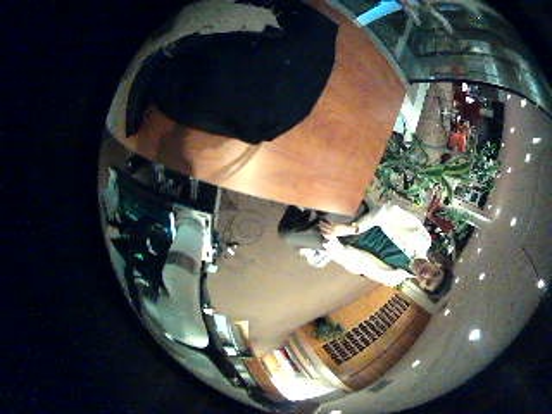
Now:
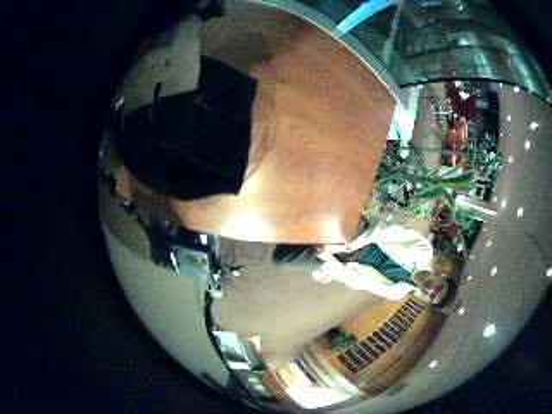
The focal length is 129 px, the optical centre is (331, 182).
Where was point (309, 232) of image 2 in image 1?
[319, 196]
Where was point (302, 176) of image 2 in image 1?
[320, 141]
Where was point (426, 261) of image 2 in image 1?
[425, 250]
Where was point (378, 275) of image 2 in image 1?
[377, 259]
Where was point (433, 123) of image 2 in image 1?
[437, 123]
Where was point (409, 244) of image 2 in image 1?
[410, 230]
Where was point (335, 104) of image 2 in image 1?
[354, 82]
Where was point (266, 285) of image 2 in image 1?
[260, 266]
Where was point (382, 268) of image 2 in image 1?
[382, 253]
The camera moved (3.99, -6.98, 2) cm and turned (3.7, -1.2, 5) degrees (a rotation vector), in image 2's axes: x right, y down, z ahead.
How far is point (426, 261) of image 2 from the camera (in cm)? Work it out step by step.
Same point in image 1: (425, 250)
Lens distortion: too large to triangulate
Estimated depth ≈ 57.2 cm
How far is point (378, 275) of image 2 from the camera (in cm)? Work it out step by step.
Same point in image 1: (377, 259)
Lens distortion: too large to triangulate
Estimated depth ≈ 64.9 cm
